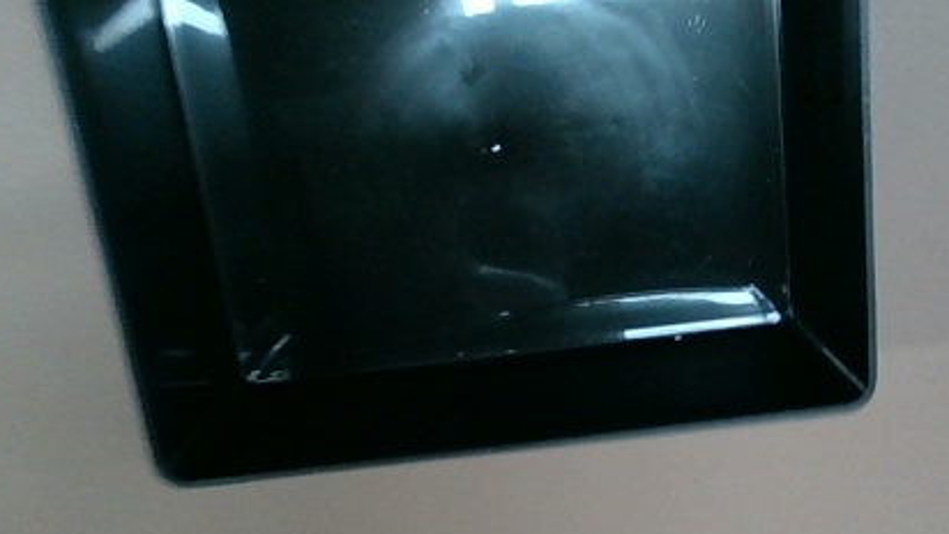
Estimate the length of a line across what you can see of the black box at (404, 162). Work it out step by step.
Physical size ≈ 32.9 cm
Endpoints: (89, 200), (867, 108)
Apparent size = √((867 - 89)² + (200 - 108)²) = 783 px
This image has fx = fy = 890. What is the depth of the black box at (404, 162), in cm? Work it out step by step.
Depth = focal length · physical size / apparent size = 890 · 32.9 / 783 = 37.4 cm
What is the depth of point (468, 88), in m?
0.450
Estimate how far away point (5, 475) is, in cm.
50.0
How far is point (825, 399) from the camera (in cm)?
40.8
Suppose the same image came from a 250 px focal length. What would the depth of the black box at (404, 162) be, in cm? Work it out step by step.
Depth = focal length · physical size / apparent size = 250 · 32.9 / 783 = 10.5 cm
